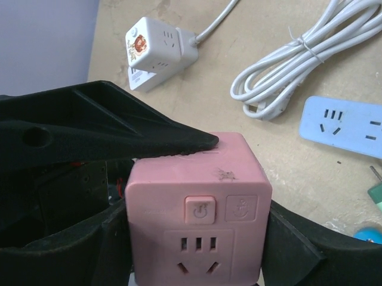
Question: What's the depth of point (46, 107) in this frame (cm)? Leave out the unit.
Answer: 12.5

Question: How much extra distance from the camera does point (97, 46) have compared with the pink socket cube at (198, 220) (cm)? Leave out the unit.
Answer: 57.4

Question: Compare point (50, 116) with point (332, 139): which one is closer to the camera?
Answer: point (50, 116)

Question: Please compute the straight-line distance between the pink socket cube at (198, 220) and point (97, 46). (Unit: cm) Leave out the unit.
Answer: 68.1

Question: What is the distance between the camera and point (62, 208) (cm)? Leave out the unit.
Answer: 15.3

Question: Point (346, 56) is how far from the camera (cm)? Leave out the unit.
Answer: 25.2

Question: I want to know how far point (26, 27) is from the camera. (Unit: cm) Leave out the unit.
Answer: 62.0

